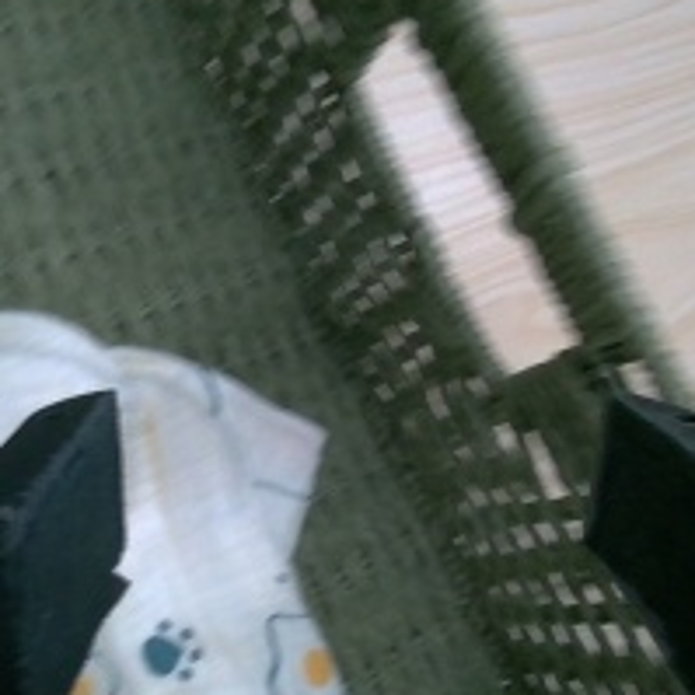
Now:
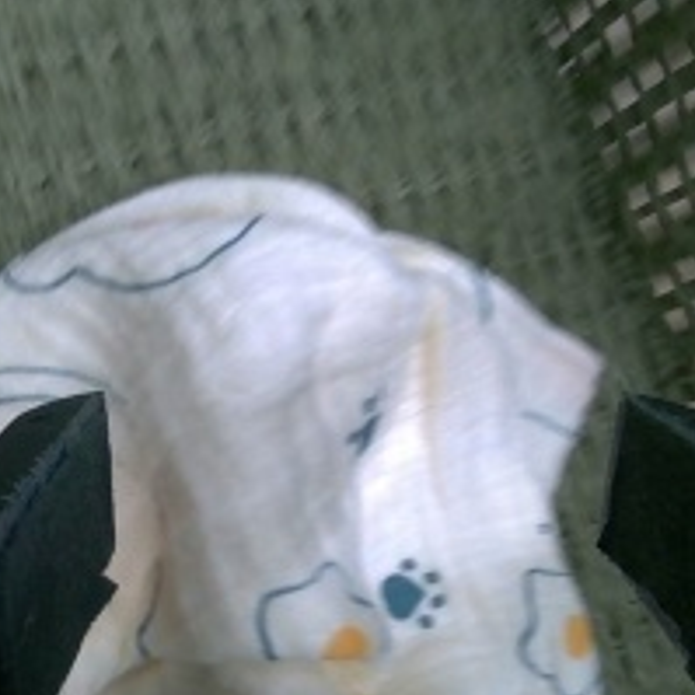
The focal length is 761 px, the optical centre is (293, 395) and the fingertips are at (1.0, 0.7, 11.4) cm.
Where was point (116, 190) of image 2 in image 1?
out of view
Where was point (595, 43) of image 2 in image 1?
[288, 181]
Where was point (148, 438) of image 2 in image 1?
out of view
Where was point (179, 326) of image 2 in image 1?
out of view
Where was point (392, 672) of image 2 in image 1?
out of view
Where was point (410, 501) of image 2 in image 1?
[158, 570]
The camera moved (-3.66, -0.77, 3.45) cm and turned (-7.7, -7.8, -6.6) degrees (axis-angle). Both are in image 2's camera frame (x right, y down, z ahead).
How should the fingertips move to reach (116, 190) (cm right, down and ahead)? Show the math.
In image 1: out of view, so can't triangulate
Estimated depth ≈ 17.8 cm
Right of the camera = (x − centre x) × depth ÷ focal length = (116 − 293) × 17.8 ÷ 761 = -4.1 cm
Down from the camera = (y − centre y) × depth ÷ focal length = (190 − 395) × 17.8 ÷ 761 = -4.8 cm
From the fingertips = (right, down, depth) − fingertips = (-4.1, -4.8, 17.8) − (1.0, 0.7, 11.4) = (-5.1, -5.5, 6.4) cm
Between the fingers? no
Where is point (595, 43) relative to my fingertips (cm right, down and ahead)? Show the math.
In image 1: (288, 181)
Lens distortion: small
Corrected for the turn = (288, 181) rotated by (7.7, 7.8, 6.6) degrees = (427, 70)
Disparity in x = 427 − 595 = -168 px
Pixels from centre = 427 − 293 = 134 px
Depth = (focal length × move right − pixels from centre × move ahead) ÷ disparity = (761 × (-3.66) − 134 × 3.45) ÷ (-168) = (-2785.26 − 462.3) ÷ (-168) = -3247.56 ÷ (-168) = 19.3 cm
Right of the camera = (x − centre x) × depth ÷ focal length = (595 − 293) × 19.3 ÷ 761 = 7.7 cm
Down from the camera = (y − centre y) × depth ÷ focal length = (43 − 395) × 19.3 ÷ 761 = -8.9 cm
From the fingertips = (right, down, depth) − fingertips = (7.7, -8.9, 19.3) − (1.0, 0.7, 11.4) = (6.7, -9.6, 7.9) cm
Between the fingers? no
